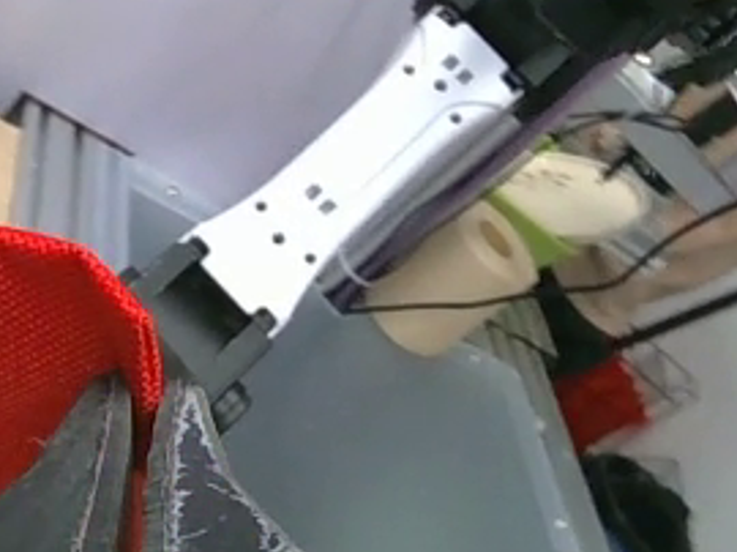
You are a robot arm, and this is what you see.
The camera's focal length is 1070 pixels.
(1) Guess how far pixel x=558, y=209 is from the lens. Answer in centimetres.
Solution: 106cm
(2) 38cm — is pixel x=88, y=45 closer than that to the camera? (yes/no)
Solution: no
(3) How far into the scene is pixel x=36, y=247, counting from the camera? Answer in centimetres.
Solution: 13cm
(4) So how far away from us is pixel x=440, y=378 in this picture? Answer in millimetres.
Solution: 935mm
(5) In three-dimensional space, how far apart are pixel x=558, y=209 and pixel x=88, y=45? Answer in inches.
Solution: 20in
